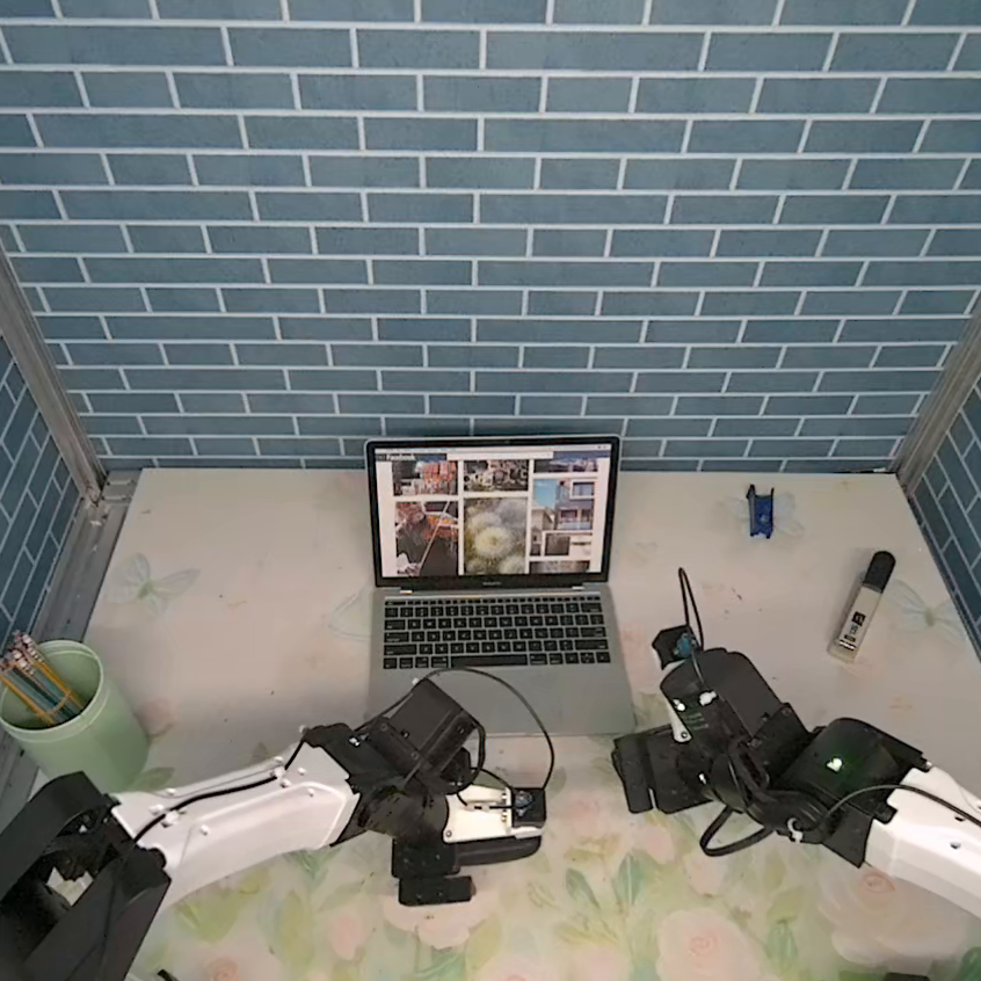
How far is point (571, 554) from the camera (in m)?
1.08
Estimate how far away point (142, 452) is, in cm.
123.8
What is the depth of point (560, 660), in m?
1.03
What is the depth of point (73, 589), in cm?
114.2
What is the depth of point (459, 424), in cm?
119.1
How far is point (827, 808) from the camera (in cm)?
54.4
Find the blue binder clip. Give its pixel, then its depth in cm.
(761, 501), 118.1 cm
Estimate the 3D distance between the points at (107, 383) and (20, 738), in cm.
51.9
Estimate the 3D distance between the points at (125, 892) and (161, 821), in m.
0.05
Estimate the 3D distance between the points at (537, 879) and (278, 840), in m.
0.39
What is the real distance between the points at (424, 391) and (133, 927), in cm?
83.5
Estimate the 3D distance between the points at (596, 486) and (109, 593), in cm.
63.8
